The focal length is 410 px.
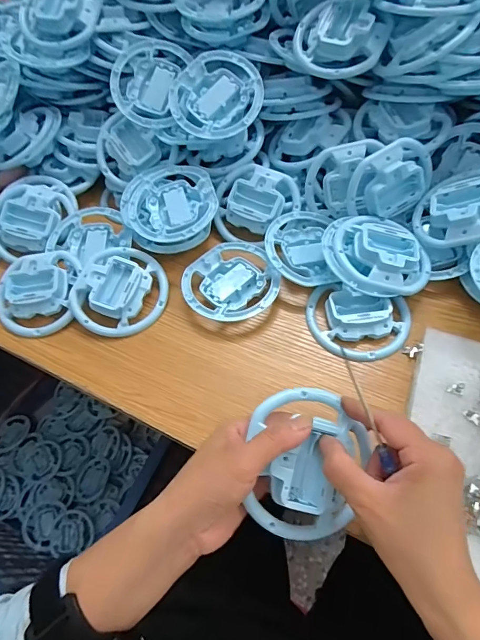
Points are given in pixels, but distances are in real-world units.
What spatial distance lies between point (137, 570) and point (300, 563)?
0.79m

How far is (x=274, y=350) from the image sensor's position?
0.41 m

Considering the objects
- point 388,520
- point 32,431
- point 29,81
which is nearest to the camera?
point 388,520

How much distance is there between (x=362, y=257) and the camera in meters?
0.41

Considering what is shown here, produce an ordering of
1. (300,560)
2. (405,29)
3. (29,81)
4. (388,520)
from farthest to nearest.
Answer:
1. (300,560)
2. (29,81)
3. (405,29)
4. (388,520)

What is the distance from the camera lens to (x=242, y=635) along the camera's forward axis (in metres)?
0.44

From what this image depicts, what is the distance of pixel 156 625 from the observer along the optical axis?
0.43 m

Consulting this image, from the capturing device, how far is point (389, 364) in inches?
15.60

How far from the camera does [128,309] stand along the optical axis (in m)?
0.43

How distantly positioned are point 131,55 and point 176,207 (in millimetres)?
196

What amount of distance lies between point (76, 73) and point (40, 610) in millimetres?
572

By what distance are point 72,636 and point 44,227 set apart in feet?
1.34

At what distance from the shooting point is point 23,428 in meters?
1.07

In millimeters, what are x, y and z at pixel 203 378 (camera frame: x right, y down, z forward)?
(-36, 57, 399)

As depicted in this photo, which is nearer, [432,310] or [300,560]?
[432,310]

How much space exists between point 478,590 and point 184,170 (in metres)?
0.45

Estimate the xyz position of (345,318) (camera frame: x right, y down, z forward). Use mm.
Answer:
(105, -1, 404)

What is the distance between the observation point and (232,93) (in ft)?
1.52

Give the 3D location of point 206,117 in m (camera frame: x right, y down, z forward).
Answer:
(-0.038, -0.230, 0.460)

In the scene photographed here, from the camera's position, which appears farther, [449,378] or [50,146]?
[50,146]

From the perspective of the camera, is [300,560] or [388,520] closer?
[388,520]

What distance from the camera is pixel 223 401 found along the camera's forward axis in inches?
15.16

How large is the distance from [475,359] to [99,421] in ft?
3.04
